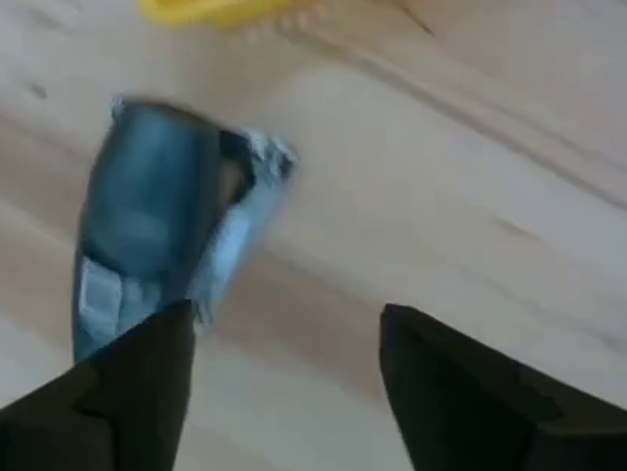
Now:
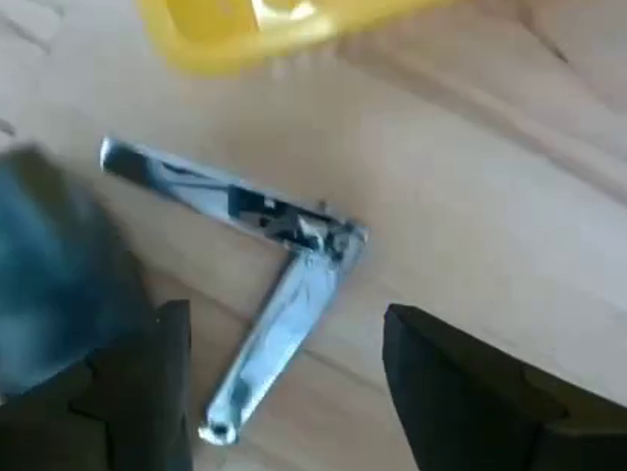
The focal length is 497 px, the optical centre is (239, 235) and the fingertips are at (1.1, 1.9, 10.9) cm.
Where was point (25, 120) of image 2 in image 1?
[54, 86]
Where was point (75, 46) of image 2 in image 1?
[89, 32]
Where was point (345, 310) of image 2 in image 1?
[287, 214]
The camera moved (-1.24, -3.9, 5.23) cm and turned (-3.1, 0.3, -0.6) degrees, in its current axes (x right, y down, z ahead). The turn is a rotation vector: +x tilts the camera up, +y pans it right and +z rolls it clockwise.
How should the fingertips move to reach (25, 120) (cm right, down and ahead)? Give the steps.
In image 1: (54, 86)
Lens distortion: small
Without the rotation = (54, 86) rotated by (3.1, -0.3, 0.6) degrees = (49, 54)
Shift in y = 54 - 120 = -66 px
Pixels from centre = 54 - 235 = -181 px
Depth = (focal length × move down - pixels from centre × move ahead) / shift = (497 × (-3.9) - (-181) × 5.23) / (-66) = (-1938.3 - (-946.63)) / (-66) = -991.67 / (-66) = 15.0 cm
Right of the camera = (x - centre x) × depth / focal length = (25 - 239) × 15.0 / 497 = -6.5 cm
Down from the camera = (y - centre y) × depth / focal length = (120 - 235) × 15.0 / 497 = -3.5 cm
Offset = (right, down, depth) - fingertips = (-6.5, -3.5, 15.0) - (1.1, 1.9, 10.9) = (-7.6, -5.4, 4.1) cm
Between the fingers? no
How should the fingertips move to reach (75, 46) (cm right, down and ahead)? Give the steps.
In image 1: (89, 32)
Lens distortion: small
Without the rotation = (89, 32) rotated by (3.1, -0.3, 0.6) degrees = (85, -2)
Shift in y = -2 - 46 = -48 px
Pixels from centre = -2 - 235 = -237 px
Depth = (focal length × move down - pixels from centre × move ahead) / shift = (497 × (-3.9) - (-237) × 5.23) / (-48) = (-1938.3 - (-1239.51)) / (-48) = -698.79 / (-48) = 14.6 cm
Right of the camera = (x - centre x) × depth / focal length = (75 - 239) × 14.6 / 497 = -4.8 cm
Down from the camera = (y - centre y) × depth / focal length = (46 - 235) × 14.6 / 497 = -5.6 cm
Offset = (right, down, depth) - fingertips = (-4.8, -5.6, 14.6) - (1.1, 1.9, 10.9) = (-5.9, -7.5, 3.7) cm
Between the fingers? no
